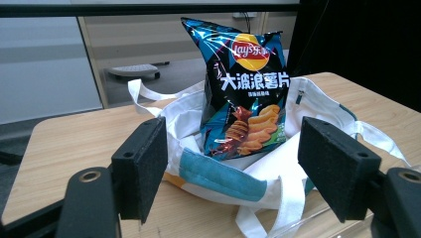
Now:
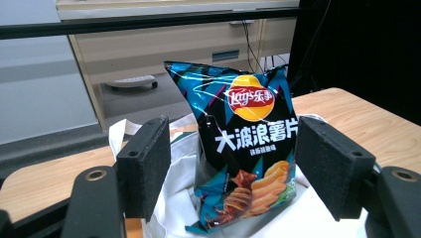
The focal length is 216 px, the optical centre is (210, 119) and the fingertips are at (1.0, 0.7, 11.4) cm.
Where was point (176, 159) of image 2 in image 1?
[184, 111]
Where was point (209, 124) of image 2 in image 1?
[216, 65]
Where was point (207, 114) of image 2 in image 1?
[214, 59]
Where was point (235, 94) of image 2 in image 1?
[238, 47]
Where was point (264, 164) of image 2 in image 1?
[259, 105]
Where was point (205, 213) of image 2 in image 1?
[209, 144]
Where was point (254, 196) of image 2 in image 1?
[250, 130]
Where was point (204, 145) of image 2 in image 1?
[210, 84]
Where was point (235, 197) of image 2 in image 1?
[235, 129]
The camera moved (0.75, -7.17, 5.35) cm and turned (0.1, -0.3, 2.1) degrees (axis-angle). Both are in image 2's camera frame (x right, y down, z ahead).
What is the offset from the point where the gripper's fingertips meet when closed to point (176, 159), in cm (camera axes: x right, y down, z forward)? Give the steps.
In image 1: (184, 111)
Lens distortion: small
Without the rotation = (184, 111) rotated by (-0.1, 0.3, -2.1) degrees = (185, 112)
Disparity in y = 112 - 159 = -47 px
Pixels from centre = 112 - 119 = -7 px
Depth = (focal length * move down - pixels from centre * move ahead) / disparity = (216 * (-7.17) - (-7) * 5.35) / (-47) = (-1548.72 - (-37.45)) / (-47) = -1511.27 / (-47) = 32.2 cm
Right of the camera = (x - centre x) * depth / focal length = (176 - 210) * 32.2 / 216 = -5.1 cm
Down from the camera = (y - centre y) * depth / focal length = (159 - 119) * 32.2 / 216 = 6.0 cm
Offset = (right, down, depth) - fingertips = (-5.1, 6.0, 32.2) - (1.0, 0.7, 11.4) = (-6.1, 5.3, 20.8) cm
Between the fingers? no
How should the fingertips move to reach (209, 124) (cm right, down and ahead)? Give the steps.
In image 1: (216, 65)
Lens distortion: small
Without the rotation = (216, 65) rotated by (-0.1, 0.3, -2.1) degrees = (215, 65)
Disparity in y = 65 - 124 = -59 px
Pixels from centre = 65 - 119 = -54 px
Depth = (focal length * move down - pixels from centre * move ahead) / disparity = (216 * (-7.17) - (-54) * 5.35) / (-59) = (-1548.72 - (-288.9)) / (-59) = -1259.82 / (-59) = 21.4 cm
Right of the camera = (x - centre x) * depth / focal length = (209 - 210) * 21.4 / 216 = -0.1 cm
Down from the camera = (y - centre y) * depth / focal length = (124 - 119) * 21.4 / 216 = 0.5 cm
Offset = (right, down, depth) - fingertips = (-0.1, 0.5, 21.4) - (1.0, 0.7, 11.4) = (-1.1, -0.2, 10.0) cm
Between the fingers? no
